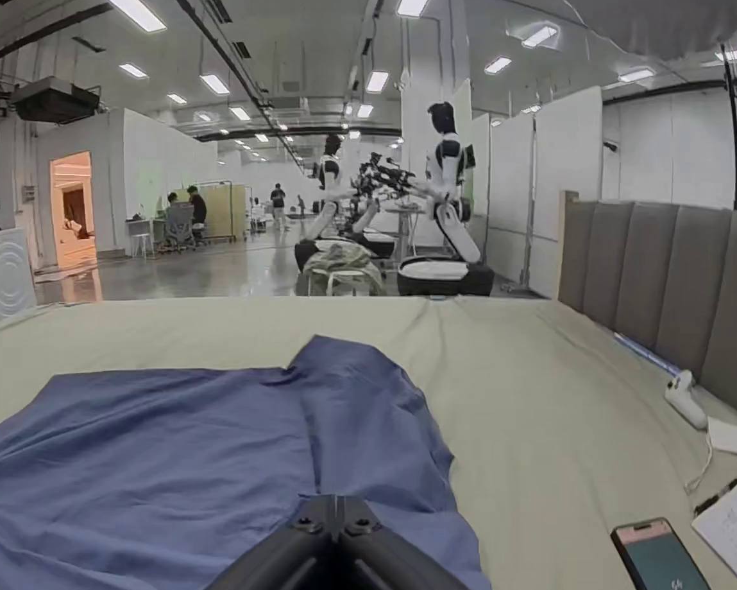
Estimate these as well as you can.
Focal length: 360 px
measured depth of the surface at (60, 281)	14.3 ft
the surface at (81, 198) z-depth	20.0 ft
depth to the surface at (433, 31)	18.0 ft
